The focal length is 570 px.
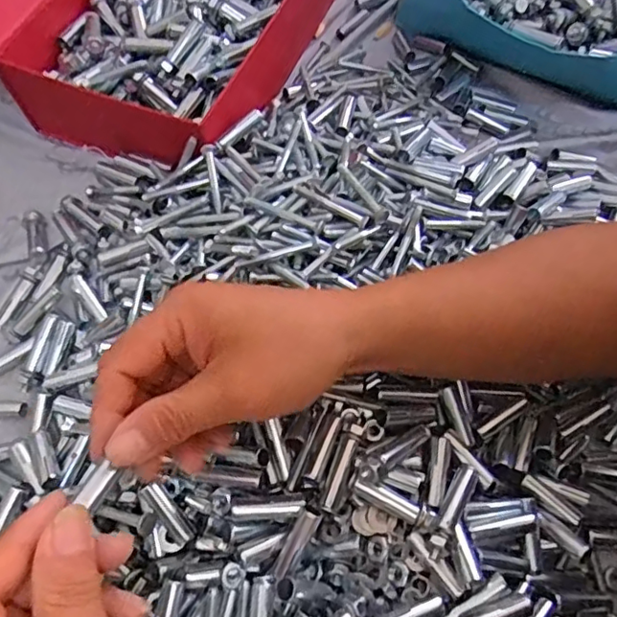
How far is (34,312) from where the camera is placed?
0.414 m

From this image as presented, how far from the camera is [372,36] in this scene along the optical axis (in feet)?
1.742

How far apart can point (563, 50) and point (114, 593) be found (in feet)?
1.522

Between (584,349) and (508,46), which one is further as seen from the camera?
(508,46)

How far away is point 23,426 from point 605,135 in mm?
500

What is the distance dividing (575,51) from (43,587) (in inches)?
18.87

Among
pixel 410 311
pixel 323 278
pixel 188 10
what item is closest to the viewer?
pixel 410 311

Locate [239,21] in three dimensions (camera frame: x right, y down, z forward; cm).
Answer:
(-5.8, -24.1, 47.4)

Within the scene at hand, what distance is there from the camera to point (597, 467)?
354 mm

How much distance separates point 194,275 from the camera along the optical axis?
0.381 m

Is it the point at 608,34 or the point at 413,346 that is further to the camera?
the point at 608,34

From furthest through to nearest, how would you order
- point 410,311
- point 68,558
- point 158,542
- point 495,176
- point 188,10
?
point 188,10 > point 495,176 > point 158,542 > point 410,311 > point 68,558

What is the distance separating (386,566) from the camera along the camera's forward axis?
1.025 ft

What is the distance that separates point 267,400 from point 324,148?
22.5cm

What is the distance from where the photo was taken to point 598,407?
36.6 centimetres

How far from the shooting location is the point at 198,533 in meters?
0.325

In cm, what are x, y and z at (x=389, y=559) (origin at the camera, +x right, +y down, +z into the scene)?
(4.5, 13.8, 31.6)

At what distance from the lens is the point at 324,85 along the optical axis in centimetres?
49.3

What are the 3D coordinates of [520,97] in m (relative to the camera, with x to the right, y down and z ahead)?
(0.193, -0.192, 0.496)

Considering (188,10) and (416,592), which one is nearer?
(416,592)

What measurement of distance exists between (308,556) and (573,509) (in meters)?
0.158

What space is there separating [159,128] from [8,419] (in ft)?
0.746

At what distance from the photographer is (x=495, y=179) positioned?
1.379 feet
